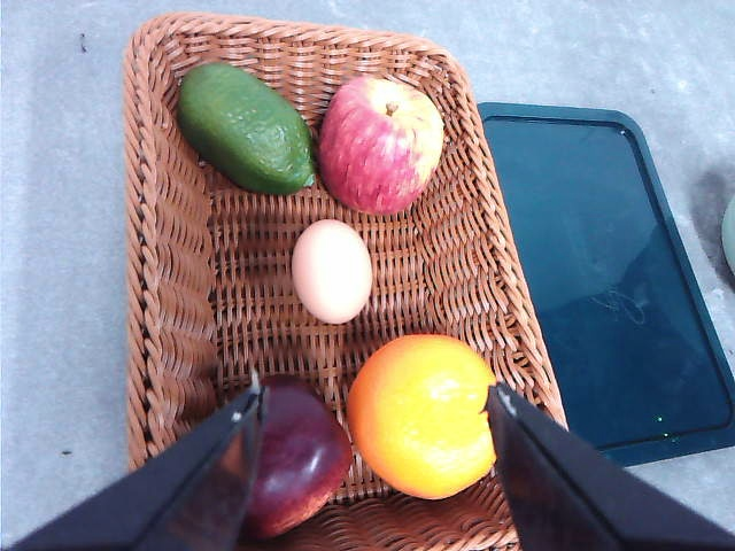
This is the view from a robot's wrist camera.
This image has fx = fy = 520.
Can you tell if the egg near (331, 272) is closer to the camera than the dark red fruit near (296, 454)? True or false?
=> false
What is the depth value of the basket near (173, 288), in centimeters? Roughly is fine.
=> about 25 centimeters
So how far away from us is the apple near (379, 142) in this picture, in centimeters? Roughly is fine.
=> about 27 centimeters
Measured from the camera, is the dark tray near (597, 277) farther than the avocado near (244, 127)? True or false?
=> true
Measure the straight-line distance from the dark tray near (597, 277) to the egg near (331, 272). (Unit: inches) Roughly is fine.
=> about 8 inches
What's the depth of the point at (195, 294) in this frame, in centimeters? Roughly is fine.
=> about 27 centimeters
